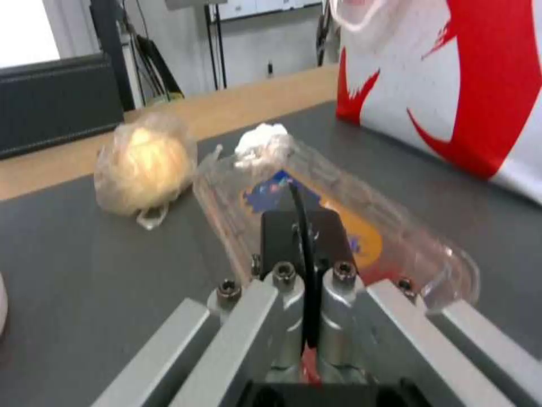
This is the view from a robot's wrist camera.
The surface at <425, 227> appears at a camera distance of 22.3 cm.
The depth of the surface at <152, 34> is 251.2 cm.
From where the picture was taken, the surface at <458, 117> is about 25.7 cm away.
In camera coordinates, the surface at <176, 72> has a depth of 271.1 cm.
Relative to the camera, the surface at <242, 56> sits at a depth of 301.2 cm.
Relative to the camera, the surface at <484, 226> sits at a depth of 22.0 cm.
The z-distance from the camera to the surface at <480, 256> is 19.6 cm.
